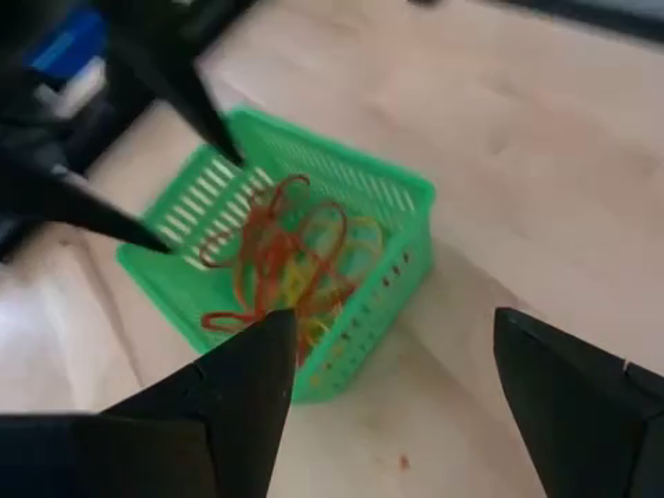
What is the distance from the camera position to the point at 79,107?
46.6 cm

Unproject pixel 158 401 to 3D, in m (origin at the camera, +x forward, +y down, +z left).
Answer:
(0.064, 0.022, 0.024)

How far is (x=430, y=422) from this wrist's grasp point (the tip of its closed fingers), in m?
0.105

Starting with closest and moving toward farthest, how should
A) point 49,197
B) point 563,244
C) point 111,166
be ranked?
point 49,197 → point 563,244 → point 111,166

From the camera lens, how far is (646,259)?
0.589ft

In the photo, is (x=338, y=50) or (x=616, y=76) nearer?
(x=616, y=76)

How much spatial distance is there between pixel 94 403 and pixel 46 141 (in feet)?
0.906

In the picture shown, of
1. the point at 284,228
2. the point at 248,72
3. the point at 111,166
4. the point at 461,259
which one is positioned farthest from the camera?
the point at 111,166

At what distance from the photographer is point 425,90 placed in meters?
0.283

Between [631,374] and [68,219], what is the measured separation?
0.174 meters

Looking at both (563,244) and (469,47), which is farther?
(469,47)

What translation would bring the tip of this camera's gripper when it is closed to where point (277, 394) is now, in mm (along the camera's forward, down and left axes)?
(-19, 9, 27)

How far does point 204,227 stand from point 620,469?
0.259m

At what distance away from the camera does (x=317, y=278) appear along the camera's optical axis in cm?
24.8

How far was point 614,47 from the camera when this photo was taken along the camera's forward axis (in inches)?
9.11

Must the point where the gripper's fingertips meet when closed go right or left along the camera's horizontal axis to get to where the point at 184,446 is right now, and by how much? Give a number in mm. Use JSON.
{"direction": "left", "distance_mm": 34}

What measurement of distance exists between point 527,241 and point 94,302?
306 millimetres

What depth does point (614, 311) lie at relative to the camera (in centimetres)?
17.7

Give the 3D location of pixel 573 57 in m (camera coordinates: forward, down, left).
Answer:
(0.241, -0.107, -0.135)

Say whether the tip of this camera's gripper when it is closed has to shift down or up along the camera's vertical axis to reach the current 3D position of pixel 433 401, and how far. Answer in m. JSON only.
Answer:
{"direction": "down", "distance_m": 0.048}

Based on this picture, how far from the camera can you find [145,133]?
1.386 feet

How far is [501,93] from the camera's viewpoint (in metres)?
0.254

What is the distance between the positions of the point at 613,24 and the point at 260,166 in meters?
0.220

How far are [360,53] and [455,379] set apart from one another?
0.246m

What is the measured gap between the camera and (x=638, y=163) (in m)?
0.198

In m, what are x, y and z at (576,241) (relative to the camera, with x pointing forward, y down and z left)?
(0.197, -0.003, -0.111)

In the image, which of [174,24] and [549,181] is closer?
[174,24]
